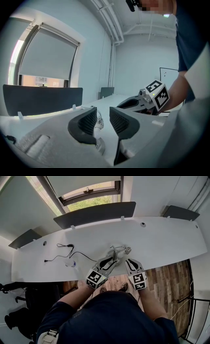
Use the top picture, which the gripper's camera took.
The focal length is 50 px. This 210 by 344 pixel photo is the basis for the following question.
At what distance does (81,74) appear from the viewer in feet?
2.102

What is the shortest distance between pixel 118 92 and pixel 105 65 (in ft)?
3.281

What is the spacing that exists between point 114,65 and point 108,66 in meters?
0.328

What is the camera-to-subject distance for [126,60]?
1622mm

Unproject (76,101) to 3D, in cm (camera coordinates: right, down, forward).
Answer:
(-33.4, 21.0, 51.8)

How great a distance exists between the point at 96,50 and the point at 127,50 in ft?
4.714

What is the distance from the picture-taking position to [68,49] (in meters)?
0.571

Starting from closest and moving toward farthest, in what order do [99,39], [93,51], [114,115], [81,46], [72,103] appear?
[114,115] → [72,103] → [81,46] → [93,51] → [99,39]

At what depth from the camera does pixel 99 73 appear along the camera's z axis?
1.067 metres

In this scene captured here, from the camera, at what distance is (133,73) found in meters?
1.521

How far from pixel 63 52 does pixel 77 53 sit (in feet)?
0.715

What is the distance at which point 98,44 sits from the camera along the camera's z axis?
0.921 m

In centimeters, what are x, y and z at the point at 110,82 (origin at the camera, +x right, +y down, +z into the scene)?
(19.0, -3.9, 155.0)

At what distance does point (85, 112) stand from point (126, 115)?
74mm

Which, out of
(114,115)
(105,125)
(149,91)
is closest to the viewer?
(114,115)

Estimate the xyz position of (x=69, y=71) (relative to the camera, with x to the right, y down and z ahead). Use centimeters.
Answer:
(-55.2, -18.7, 68.5)

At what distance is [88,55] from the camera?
719mm

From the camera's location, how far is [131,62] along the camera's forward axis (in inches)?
60.99

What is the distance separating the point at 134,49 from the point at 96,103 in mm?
2222

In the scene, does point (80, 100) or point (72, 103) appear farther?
point (80, 100)

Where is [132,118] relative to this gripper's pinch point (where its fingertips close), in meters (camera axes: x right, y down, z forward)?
(0.032, -0.004, -0.054)

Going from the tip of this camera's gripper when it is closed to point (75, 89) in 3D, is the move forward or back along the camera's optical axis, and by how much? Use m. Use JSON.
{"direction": "forward", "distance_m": 0.399}

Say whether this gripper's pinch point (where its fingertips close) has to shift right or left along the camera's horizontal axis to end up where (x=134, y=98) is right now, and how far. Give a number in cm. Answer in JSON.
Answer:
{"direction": "right", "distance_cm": 12.3}

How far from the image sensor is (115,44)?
1.636m

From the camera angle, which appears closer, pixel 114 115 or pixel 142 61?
pixel 114 115

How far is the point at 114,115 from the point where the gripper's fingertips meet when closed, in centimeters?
2.7

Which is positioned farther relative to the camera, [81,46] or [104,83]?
[104,83]
